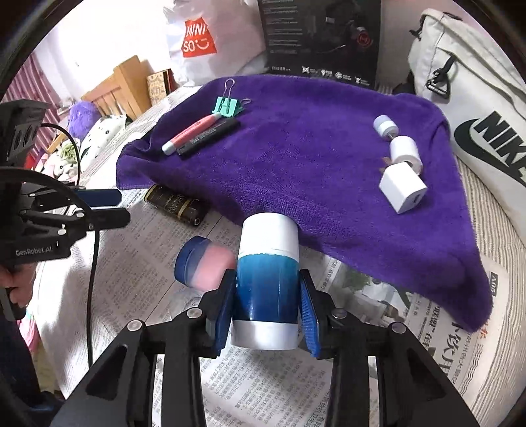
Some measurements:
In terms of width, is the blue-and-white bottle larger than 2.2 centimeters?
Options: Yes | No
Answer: Yes
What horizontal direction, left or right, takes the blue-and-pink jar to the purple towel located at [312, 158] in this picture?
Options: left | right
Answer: right
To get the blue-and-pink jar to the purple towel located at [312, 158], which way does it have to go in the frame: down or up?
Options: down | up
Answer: up
